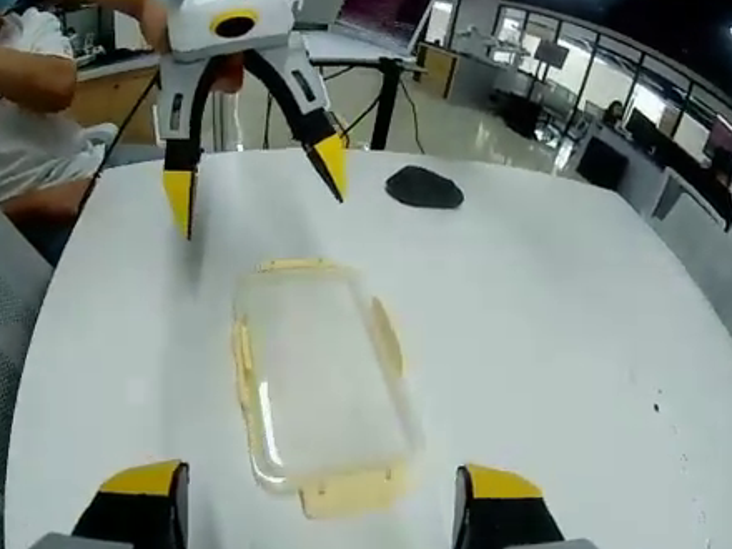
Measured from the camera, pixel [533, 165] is 3.18 m away.
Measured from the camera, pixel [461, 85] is 4.07 m away.
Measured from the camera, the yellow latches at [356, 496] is 0.18 m away.
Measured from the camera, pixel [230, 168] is 0.42 m away.
